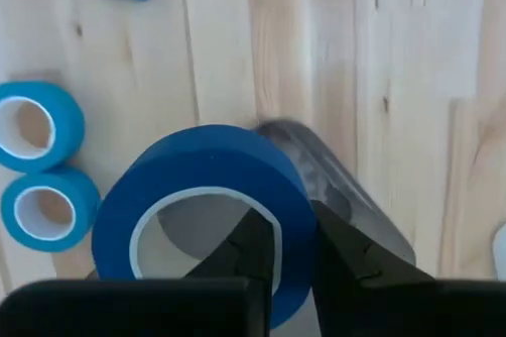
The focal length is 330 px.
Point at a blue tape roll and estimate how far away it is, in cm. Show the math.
Pixel: (26, 158)
Edges: (29, 81), (29, 172)
Size in the image = 172 - 81 = 91 px
True size ≈ 6.1 cm
Depth = focal length × true size / size in the image = 330 × 6.1 / 91 = 22.1 cm
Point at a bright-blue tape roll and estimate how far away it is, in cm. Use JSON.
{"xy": [216, 159], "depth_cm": 8.5}
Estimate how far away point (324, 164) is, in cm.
26.6
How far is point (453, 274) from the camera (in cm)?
30.0
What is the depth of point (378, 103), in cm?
25.8
